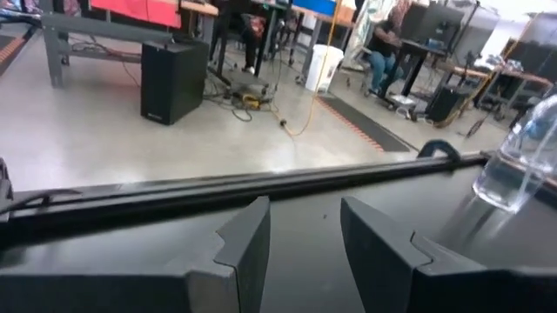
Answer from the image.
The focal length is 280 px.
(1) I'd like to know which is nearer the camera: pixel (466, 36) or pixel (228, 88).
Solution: pixel (228, 88)
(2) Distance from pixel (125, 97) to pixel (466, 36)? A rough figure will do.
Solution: 5.2 metres
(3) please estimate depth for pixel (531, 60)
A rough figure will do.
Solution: 4.4 metres
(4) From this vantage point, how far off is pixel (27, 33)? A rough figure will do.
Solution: 3.1 metres
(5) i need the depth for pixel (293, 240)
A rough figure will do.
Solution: 0.3 metres
